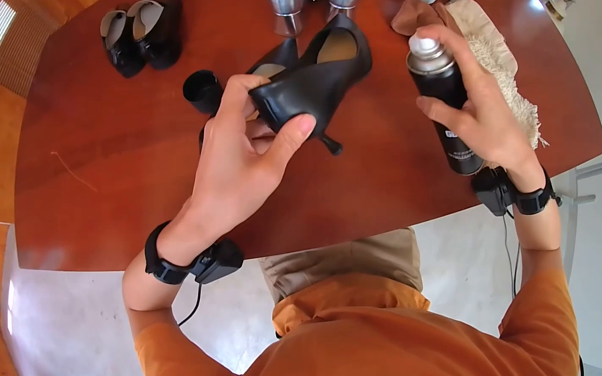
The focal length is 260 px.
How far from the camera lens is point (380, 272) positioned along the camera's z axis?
1.683 ft

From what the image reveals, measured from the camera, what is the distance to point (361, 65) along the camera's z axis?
9.72 inches

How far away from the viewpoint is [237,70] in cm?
38.8

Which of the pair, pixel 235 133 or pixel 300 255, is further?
pixel 300 255

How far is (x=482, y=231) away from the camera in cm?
102.8

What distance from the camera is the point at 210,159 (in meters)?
0.171

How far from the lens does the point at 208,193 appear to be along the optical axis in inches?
6.88

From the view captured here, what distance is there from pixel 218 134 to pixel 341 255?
43.3 cm

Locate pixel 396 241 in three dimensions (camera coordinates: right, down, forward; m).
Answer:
(0.209, 0.118, 0.538)

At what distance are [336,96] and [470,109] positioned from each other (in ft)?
0.392

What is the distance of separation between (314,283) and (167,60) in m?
0.504

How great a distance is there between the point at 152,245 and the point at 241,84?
162 mm

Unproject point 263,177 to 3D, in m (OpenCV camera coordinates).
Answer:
(-0.025, -0.007, 0.173)

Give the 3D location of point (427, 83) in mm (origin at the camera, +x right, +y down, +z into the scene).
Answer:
(111, -92, 197)

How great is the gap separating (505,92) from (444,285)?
98.4cm

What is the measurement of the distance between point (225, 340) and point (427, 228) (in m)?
1.041

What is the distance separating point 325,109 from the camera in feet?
0.694

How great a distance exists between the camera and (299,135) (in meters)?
0.187

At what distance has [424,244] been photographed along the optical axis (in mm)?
1032
